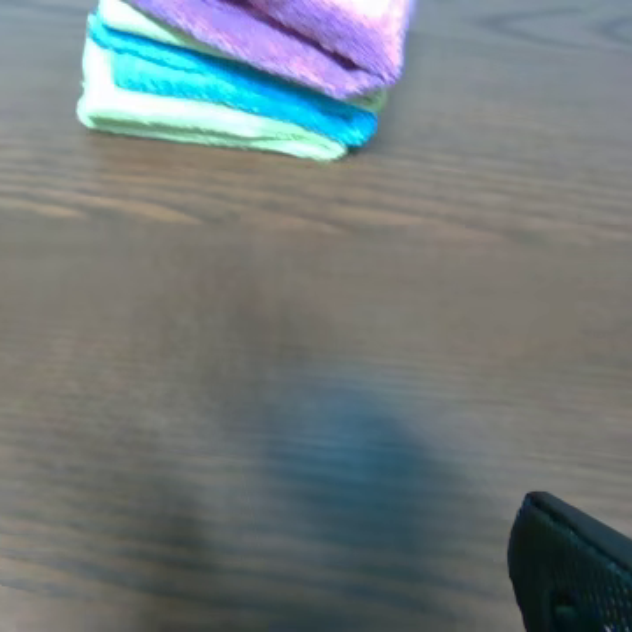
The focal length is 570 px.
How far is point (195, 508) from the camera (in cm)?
20.8
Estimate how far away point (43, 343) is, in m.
0.250
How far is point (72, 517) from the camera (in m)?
0.204
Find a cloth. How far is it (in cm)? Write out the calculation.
Location: (157, 69)
Endpoints: (115, 53), (368, 138)
Size in pixels = √((368 − 115)² + (138 − 53)²) = 267 px
Actual size ≈ 14.4 cm
Distance from the camera = focal length × actual size ÷ size in pixels = 570 × 14.4 ÷ 267 = 30.7 cm
